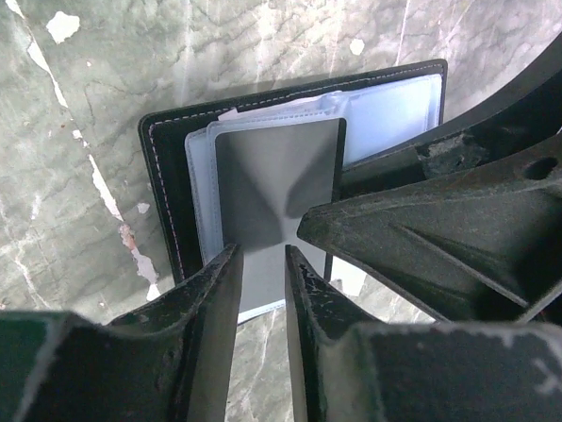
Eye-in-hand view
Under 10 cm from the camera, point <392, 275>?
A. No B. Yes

A

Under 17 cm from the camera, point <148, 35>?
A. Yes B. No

A

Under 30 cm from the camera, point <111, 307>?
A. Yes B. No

A

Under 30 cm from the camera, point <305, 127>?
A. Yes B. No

A

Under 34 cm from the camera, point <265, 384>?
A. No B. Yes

B

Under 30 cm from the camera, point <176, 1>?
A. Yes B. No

A

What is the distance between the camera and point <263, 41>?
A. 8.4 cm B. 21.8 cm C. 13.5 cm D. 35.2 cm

C

